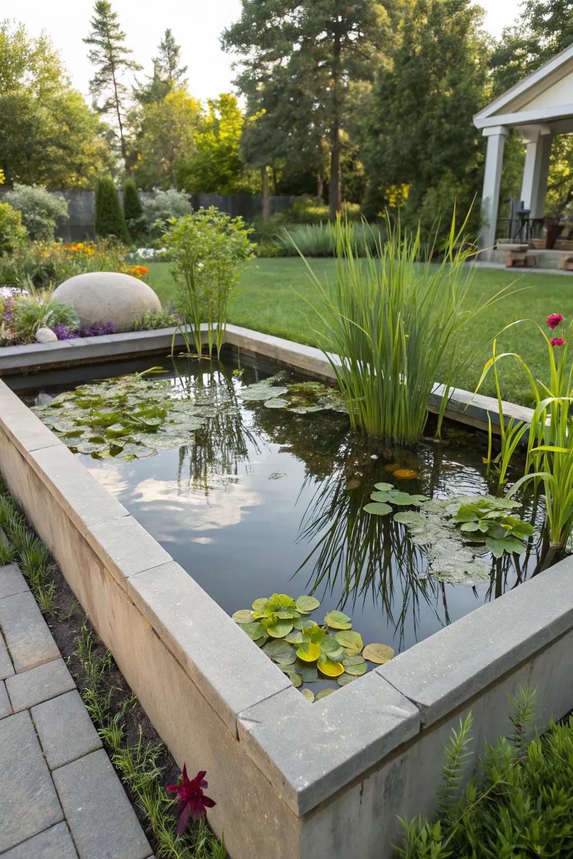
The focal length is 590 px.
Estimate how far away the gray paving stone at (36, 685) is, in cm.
183.7
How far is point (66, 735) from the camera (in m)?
1.67
